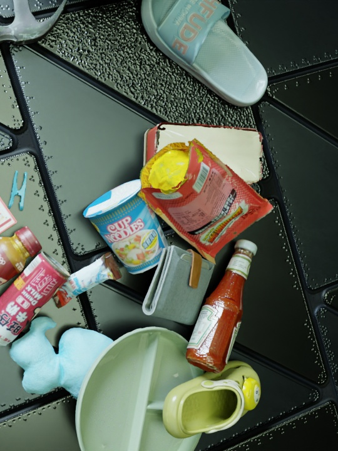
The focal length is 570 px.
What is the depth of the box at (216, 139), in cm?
85.3
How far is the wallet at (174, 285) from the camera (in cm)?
82.8
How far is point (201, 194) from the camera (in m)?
0.780
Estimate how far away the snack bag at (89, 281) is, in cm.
82.1
